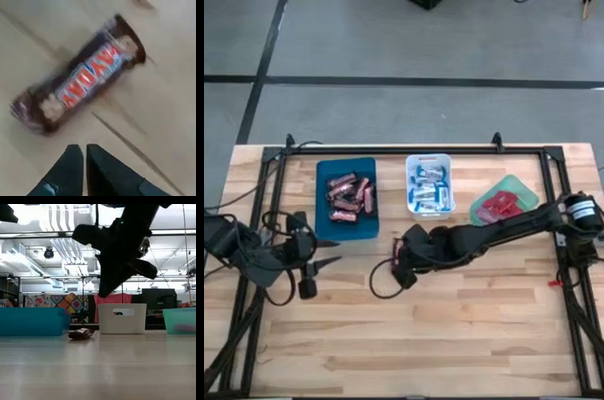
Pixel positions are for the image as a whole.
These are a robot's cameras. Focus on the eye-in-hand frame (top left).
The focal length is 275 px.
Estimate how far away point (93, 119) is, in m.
0.19
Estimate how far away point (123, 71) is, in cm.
18.7
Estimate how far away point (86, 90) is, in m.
0.18
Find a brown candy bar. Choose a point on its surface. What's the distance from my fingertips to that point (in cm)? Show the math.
Where the fingertips would meet: at (90, 160), depth: about 10.9 cm
Brown candy bar: at (78, 72), depth: about 18.0 cm
Ahead = object depth - fingertip depth = 18.0 - 10.9 = 7.1 cm
Right of the fingertips: about -0.1 cm
Down from the fingertips: about -4.5 cm
Straight-line distance = sqrt(ahead^2 + right^2 + down^2) = sqrt(7.1^2 + (-0.1)^2 + (-4.5)^2) = 8.4 cm
